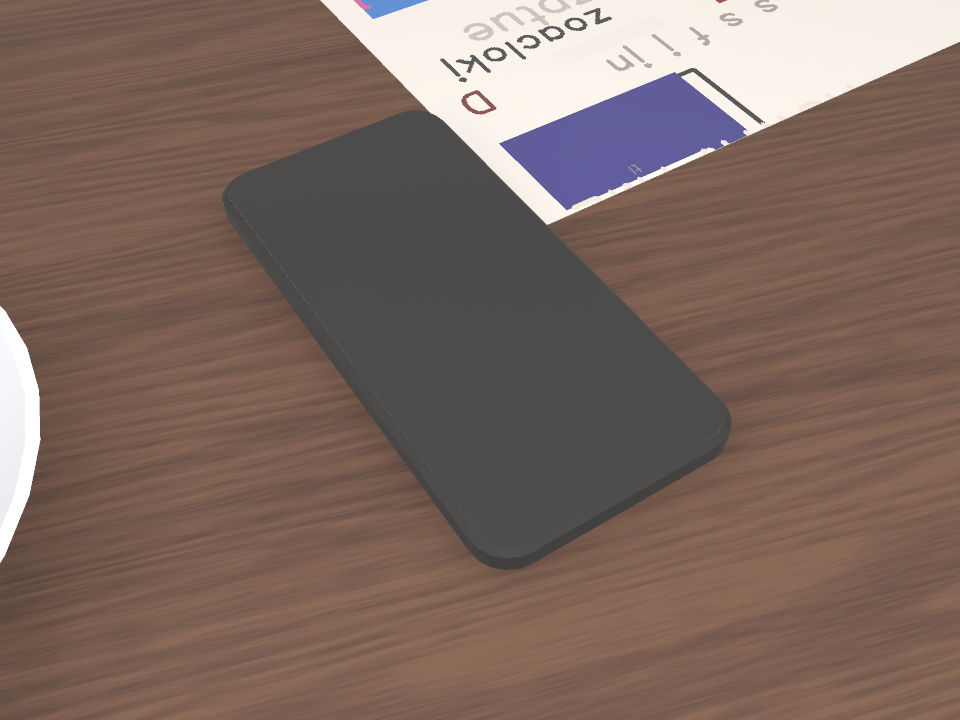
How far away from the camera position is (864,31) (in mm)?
371

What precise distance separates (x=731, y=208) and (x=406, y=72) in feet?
0.38

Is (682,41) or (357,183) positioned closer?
(357,183)

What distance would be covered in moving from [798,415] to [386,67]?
17.7 centimetres

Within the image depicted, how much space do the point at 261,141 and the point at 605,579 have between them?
6.89 inches

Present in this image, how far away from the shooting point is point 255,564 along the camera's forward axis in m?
0.24

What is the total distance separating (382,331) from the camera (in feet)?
0.90

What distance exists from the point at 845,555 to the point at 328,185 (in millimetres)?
166

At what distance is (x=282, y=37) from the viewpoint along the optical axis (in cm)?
37.0

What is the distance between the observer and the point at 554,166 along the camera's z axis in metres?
0.33

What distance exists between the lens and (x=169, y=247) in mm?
306

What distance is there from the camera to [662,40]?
1.208ft

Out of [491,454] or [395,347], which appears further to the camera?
[395,347]

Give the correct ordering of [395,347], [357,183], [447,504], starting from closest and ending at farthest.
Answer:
[447,504] → [395,347] → [357,183]

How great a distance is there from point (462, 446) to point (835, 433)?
8.9 cm

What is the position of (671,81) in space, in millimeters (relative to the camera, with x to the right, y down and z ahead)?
(61, -88, 354)

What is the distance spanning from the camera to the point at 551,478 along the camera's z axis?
24.6 centimetres

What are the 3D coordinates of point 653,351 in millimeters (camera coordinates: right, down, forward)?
(42, -2, 270)

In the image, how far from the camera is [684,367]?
0.27m

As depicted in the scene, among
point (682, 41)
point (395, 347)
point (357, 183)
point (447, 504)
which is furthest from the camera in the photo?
point (682, 41)

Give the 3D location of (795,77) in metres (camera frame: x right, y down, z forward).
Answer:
(0.101, -0.090, 0.355)

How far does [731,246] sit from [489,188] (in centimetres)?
6.8

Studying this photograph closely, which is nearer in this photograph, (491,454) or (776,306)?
(491,454)
